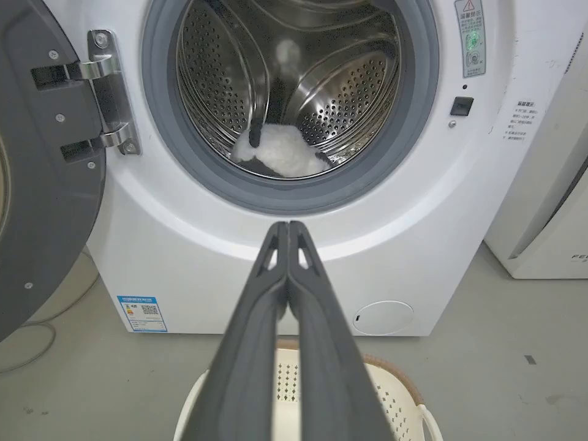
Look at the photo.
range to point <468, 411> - 0.527 m.
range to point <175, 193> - 0.427 m.
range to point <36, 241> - 0.316 m.
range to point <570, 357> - 0.618 m.
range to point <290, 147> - 0.545 m.
